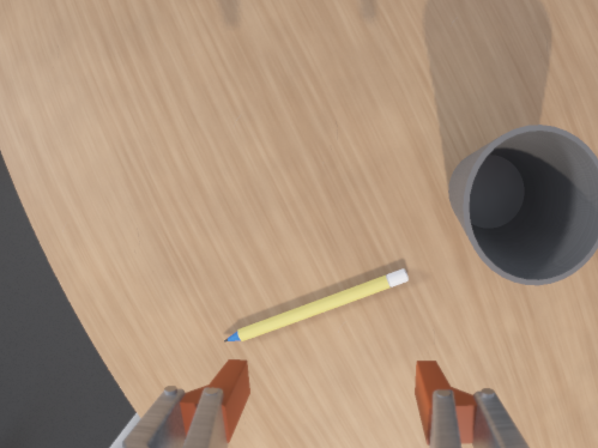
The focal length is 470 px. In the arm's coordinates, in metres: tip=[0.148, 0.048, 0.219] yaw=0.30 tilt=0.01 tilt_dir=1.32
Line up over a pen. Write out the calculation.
Pen: pixel (320, 306)
Going straight down, the gripper lands at: (341, 277)
Error right in the image: about -0.015 m
Error up in the image: about -0.018 m
Image right, in the arm's axes = (cos(yaw), sin(yaw)) = (cos(0.30), sin(0.30)) = (0.955, 0.296)
Image up, in the arm's axes = (-sin(yaw), cos(yaw)) = (-0.296, 0.955)
Move = error right * image right + error up * image up = -0.015 * (0.955, 0.296) + (-0.018) * (-0.296, 0.955) = (-0.009, -0.022) m
New position = tip + move = (0.148, 0.048) + (-0.009, -0.022) = (0.139, 0.026) m
Length of the move = sqrt((-0.009)^2 + (-0.022)^2) = 0.024 m
Lined up already (within 0.02 m)? 0.024 >= 0.02, so no
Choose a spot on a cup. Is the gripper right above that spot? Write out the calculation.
Cup: pixel (532, 204)
Going straight down, the gripper lands at: (341, 277)
Error right in the image: about 0.132 m
Error up in the image: about 0.057 m
Image right, in the arm's axes = (cos(yaw), sin(yaw)) = (cos(0.30), sin(0.30)) = (0.955, 0.296)
Image up, in the arm's axes = (-sin(yaw), cos(yaw)) = (-0.296, 0.955)
Move = error right * image right + error up * image up = 0.132 * (0.955, 0.296) + 0.057 * (-0.296, 0.955) = (0.109, 0.094) m
New position = tip + move = (0.148, 0.048) + (0.109, 0.094) = (0.257, 0.142) m
Length of the move = sqrt(0.109^2 + 0.094^2) = 0.144 m
Lined up (within 0.02 m)? 0.144 >= 0.02, so no
